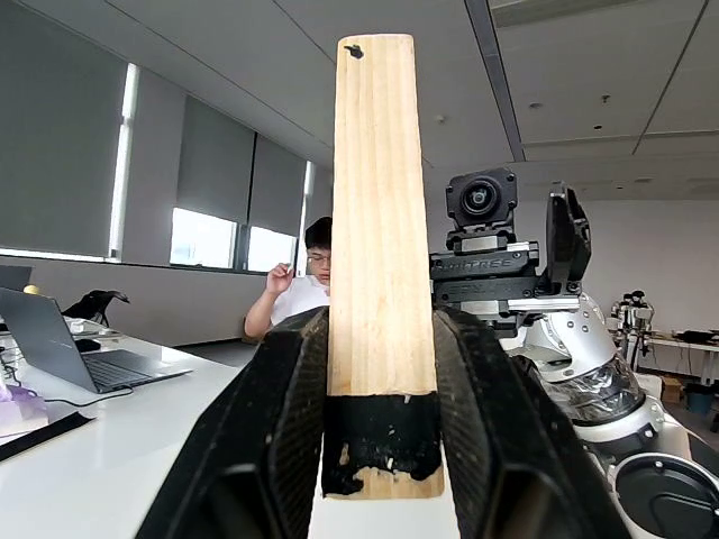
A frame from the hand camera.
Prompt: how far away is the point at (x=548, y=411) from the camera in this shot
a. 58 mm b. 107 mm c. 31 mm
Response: a. 58 mm

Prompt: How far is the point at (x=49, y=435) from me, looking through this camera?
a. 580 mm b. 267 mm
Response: a. 580 mm

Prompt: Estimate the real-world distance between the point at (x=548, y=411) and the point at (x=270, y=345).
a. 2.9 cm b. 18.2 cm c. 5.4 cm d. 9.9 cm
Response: c. 5.4 cm

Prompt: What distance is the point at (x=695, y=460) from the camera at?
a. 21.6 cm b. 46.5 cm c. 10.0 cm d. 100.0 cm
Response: a. 21.6 cm

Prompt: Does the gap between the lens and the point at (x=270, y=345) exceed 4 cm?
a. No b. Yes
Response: b. Yes

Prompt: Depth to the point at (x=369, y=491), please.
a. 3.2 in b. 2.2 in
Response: a. 3.2 in

